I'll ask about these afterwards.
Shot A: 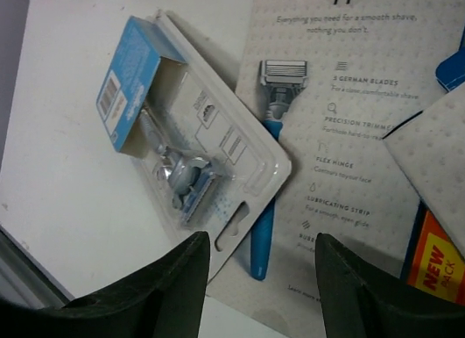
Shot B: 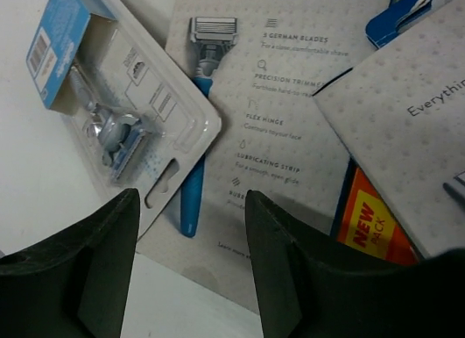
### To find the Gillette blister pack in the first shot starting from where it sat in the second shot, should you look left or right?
right

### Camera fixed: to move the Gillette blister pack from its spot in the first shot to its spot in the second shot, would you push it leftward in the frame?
yes

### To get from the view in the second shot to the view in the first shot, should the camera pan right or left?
left

